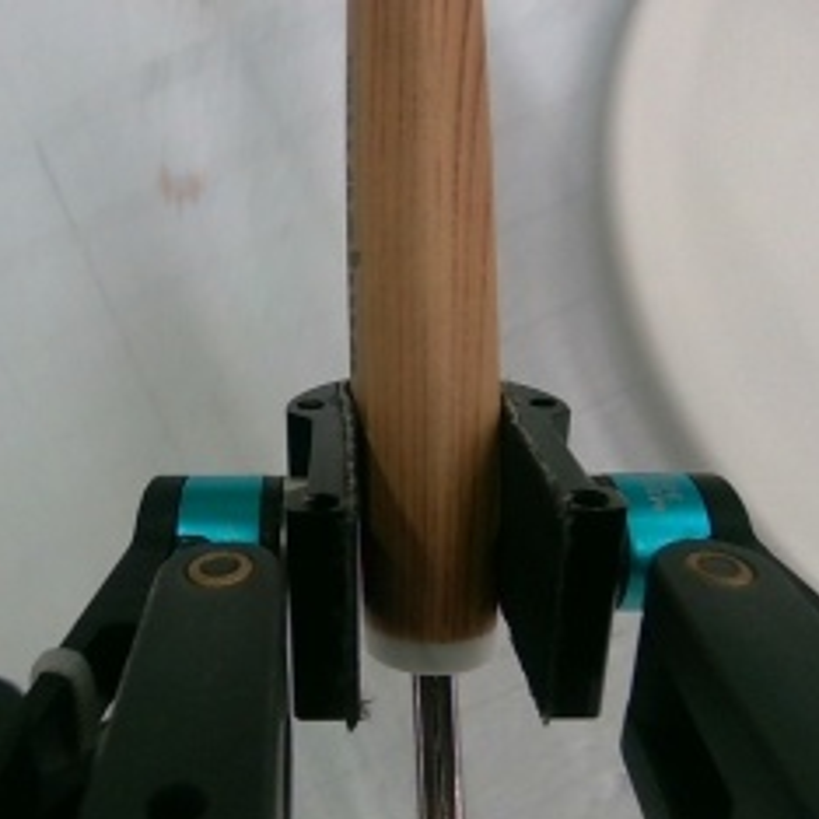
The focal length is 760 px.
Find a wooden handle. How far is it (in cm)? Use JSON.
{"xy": [428, 383], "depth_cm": 8.9}
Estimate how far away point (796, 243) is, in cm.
14.2
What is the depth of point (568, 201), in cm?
15.6
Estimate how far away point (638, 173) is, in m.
0.14
